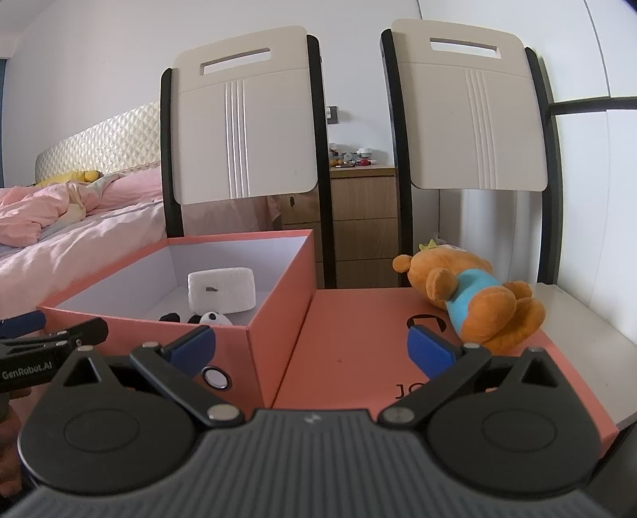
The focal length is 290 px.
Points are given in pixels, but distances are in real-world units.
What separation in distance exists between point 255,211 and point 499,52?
91.3cm

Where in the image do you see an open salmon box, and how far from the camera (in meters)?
(279, 319), 0.264 meters

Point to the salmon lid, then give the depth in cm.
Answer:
(358, 359), 28.1 cm

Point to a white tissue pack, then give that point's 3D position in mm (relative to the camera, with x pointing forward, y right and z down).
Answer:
(221, 291), at (364, -110, 43)

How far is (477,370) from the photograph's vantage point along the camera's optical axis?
69 mm

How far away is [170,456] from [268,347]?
190 millimetres

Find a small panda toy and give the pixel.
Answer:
(213, 318)

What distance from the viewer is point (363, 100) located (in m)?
1.201

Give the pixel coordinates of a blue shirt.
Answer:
[460,299]

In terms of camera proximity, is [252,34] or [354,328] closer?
[354,328]

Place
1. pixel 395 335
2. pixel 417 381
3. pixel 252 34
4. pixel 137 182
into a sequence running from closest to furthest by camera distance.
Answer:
pixel 417 381 < pixel 395 335 < pixel 252 34 < pixel 137 182

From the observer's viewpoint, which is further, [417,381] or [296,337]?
[296,337]

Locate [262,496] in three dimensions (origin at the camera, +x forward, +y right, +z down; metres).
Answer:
(0.035, -0.007, 0.038)

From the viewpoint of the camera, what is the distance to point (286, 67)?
45.8 centimetres

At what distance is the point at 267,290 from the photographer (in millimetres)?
538

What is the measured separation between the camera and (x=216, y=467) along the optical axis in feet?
0.134

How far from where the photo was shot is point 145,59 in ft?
3.993

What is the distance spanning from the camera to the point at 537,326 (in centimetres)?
21.1

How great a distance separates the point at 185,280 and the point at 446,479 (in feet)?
1.952

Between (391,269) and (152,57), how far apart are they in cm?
166.3

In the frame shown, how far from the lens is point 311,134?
0.479 m

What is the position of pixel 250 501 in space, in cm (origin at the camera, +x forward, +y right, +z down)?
(3.4, -0.9, 3.8)
